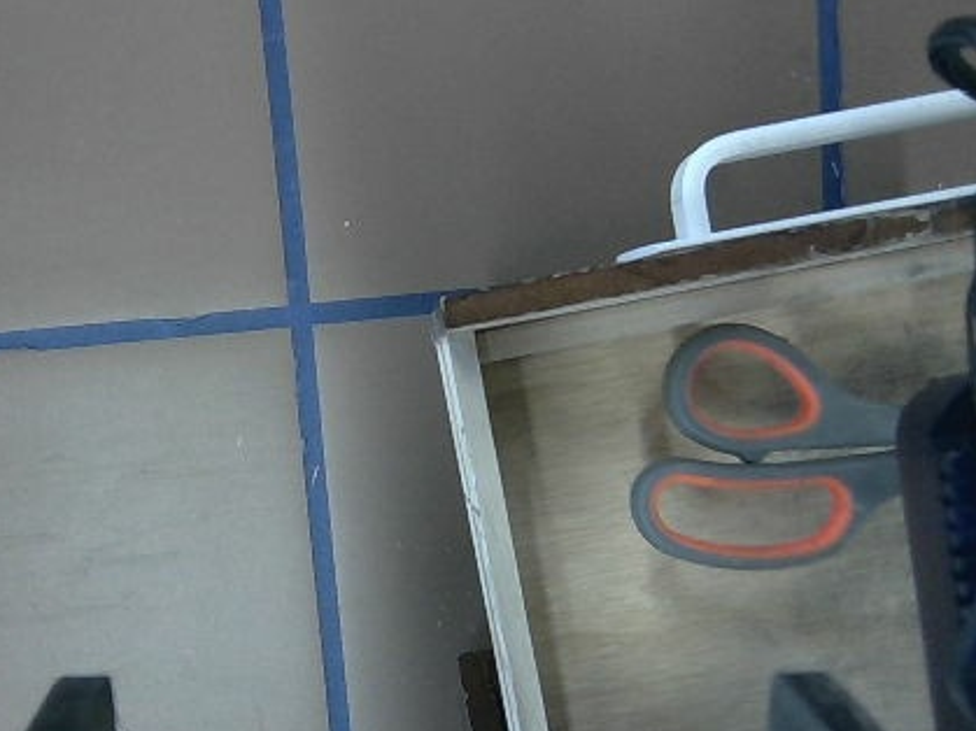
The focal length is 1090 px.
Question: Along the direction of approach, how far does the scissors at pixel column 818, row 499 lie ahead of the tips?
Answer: 216 millimetres.

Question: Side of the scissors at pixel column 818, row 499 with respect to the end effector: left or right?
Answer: Right.

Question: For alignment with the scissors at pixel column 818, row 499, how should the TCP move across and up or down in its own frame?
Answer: Right: 140 millimetres, down: 33 millimetres.

